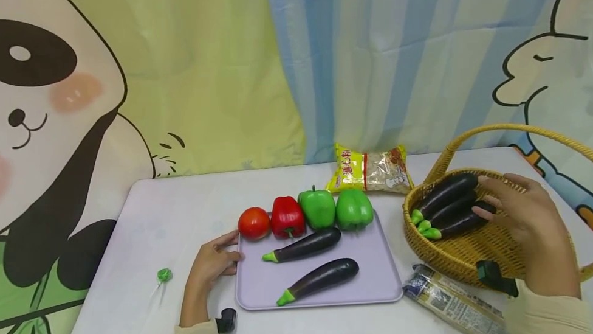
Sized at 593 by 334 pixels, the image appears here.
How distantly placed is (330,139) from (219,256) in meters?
0.39

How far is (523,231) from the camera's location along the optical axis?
404 millimetres

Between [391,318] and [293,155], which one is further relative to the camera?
[293,155]

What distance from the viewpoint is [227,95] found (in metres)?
0.57

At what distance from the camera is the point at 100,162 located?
597 mm

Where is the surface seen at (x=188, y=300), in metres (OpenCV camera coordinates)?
(-0.170, 0.235, 0.443)

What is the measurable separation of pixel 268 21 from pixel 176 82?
218mm

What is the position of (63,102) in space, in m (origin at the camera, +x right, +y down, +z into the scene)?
(-0.432, -0.133, 0.490)

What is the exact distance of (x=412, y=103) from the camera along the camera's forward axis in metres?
0.65

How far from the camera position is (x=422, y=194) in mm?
603

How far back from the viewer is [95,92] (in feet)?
1.76

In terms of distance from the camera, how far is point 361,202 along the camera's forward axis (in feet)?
1.92

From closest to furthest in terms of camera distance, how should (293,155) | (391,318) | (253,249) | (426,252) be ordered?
1. (391,318)
2. (426,252)
3. (253,249)
4. (293,155)

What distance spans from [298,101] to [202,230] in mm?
380

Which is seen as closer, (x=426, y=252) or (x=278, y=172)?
(x=426, y=252)

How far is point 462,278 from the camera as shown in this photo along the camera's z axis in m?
0.52

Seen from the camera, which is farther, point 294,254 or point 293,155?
point 293,155

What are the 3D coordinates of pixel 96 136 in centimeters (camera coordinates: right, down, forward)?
(-43.2, -7.3, 58.0)

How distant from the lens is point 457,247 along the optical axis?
0.58 m

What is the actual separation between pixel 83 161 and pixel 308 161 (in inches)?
20.07

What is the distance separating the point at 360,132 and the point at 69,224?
652 mm

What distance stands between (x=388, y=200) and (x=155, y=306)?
0.53 metres

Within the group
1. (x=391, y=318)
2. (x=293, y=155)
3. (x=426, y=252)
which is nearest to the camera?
(x=391, y=318)
